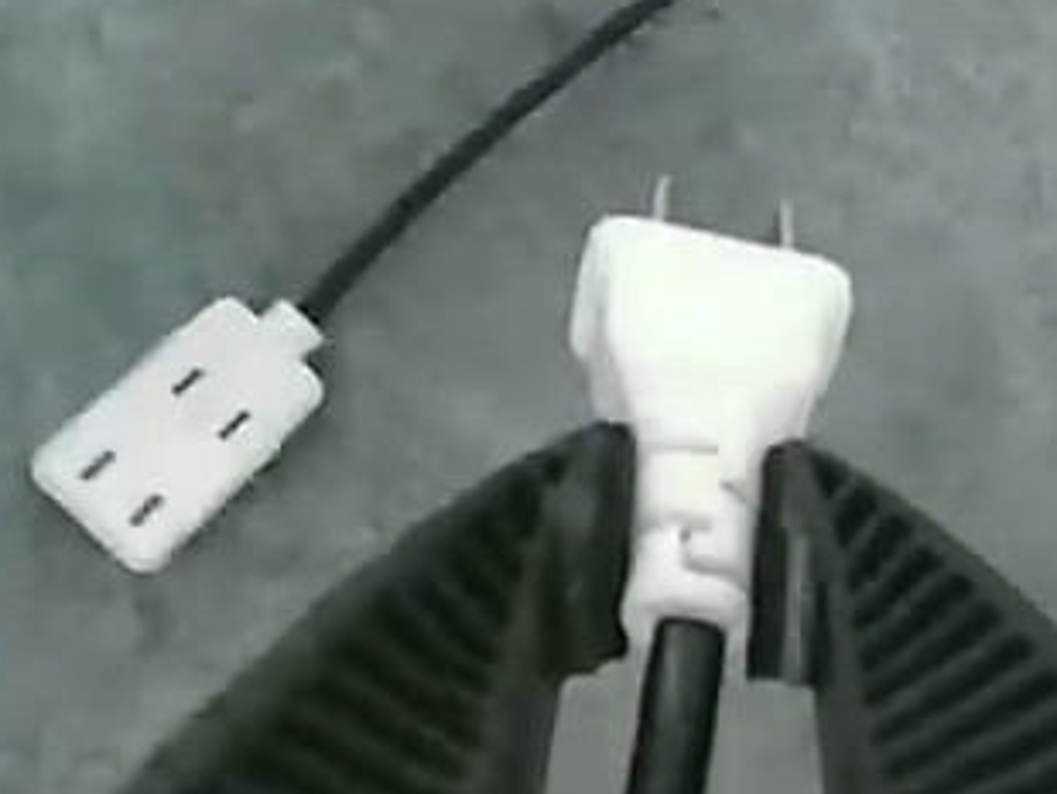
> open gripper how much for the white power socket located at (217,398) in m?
0.031 metres
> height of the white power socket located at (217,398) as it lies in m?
0.017 metres
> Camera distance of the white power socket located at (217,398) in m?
0.309 metres
